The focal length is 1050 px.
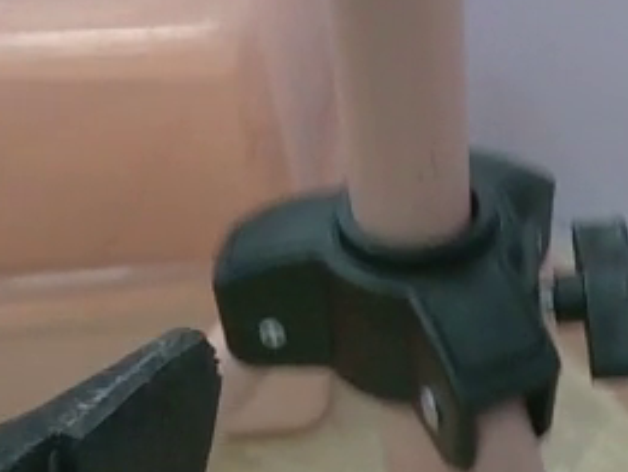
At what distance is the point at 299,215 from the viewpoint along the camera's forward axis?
17.8cm

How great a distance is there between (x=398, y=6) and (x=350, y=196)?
39mm

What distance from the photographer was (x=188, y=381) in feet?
0.457

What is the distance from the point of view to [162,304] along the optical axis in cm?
42.1

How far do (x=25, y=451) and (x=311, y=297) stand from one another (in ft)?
0.241

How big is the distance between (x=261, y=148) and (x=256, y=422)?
0.496 ft

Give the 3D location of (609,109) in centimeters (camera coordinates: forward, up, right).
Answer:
(55.2, 6.9, 16.1)

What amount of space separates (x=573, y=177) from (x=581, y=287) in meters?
0.438

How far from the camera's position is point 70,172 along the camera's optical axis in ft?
1.326

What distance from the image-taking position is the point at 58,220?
41.6cm

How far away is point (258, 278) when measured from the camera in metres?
0.173

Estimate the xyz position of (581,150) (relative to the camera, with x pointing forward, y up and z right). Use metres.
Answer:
(0.585, 0.049, 0.154)

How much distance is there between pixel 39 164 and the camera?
404mm

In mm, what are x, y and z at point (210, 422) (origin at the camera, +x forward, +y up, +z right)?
(150, -26, -14)

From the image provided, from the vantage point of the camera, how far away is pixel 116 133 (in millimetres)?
392

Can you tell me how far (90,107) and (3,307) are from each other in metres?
0.090

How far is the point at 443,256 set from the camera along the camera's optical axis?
16.0cm
